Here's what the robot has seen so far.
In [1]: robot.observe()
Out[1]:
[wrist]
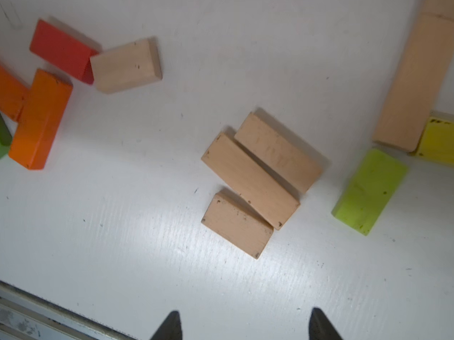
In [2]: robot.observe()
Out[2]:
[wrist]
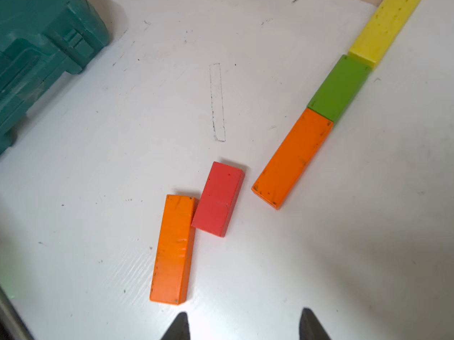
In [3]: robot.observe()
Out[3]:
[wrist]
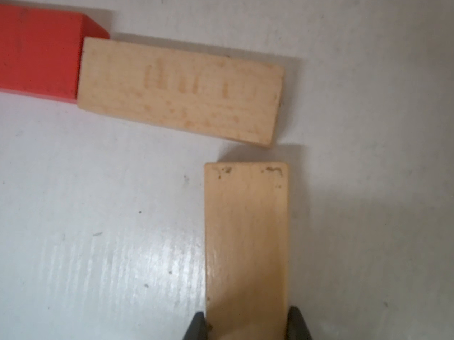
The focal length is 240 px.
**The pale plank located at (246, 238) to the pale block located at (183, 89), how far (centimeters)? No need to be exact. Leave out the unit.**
5

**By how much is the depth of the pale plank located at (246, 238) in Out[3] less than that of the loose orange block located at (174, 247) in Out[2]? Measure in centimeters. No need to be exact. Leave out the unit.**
13

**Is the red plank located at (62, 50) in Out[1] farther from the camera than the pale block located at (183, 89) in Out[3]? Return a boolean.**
true

